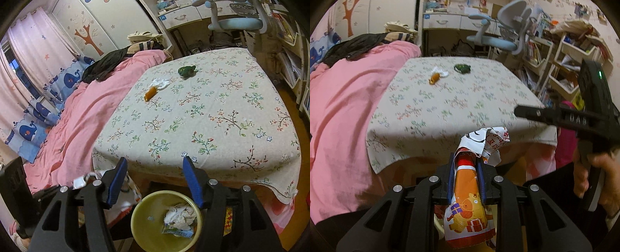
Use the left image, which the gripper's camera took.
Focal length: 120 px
> Not the pixel distance, the real one: how far is the floral table @ column 213, row 116 from the surface at column 157, row 159, in cm? Reply in plain English.
Between the floral table @ column 213, row 116 and the surface at column 157, row 159, the distance is 12.7 centimetres.
> Not the pixel distance, the real one: how far is the white tissue @ column 159, row 83 from the surface at column 127, row 102, in cm? Reply in plain English.
Between the white tissue @ column 159, row 83 and the surface at column 127, row 102, the distance is 13.6 centimetres.
> Not the pixel distance, the real one: how far is the yellow-green trash bin @ column 139, row 219 from the pink bed @ column 81, row 116, in cm? Reply in plain English.
Between the yellow-green trash bin @ column 139, row 219 and the pink bed @ column 81, row 116, the distance is 45.3 centimetres.
> Not the pixel distance, the real one: how far is the surface at column 214, row 111 from the green crumpled wrapper @ column 186, row 71, in cm? Reply in plain English.
Between the surface at column 214, row 111 and the green crumpled wrapper @ column 186, row 71, the distance is 19.1 centimetres.
> Not the pixel distance, the real one: how far is the surface at column 126, row 208 from the surface at column 226, row 143, in cm? Reply in plain English.
Between the surface at column 126, row 208 and the surface at column 226, row 143, the distance is 18.0 centimetres.
> Not the pixel distance, the real one: how far is the surface at column 200, row 99 from the surface at column 235, row 177, in cm? Reply in plain English.
Between the surface at column 200, row 99 and the surface at column 235, row 177, the distance is 17.5 centimetres.
> does the white tissue @ column 159, row 83 exceed 57 centimetres in distance from the camera
Yes or no?
no
